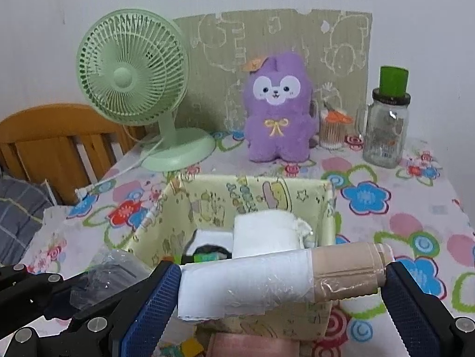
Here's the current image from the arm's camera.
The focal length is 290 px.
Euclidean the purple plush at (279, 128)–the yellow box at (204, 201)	9 inches.
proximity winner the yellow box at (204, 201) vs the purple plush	The yellow box.
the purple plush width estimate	5 inches.
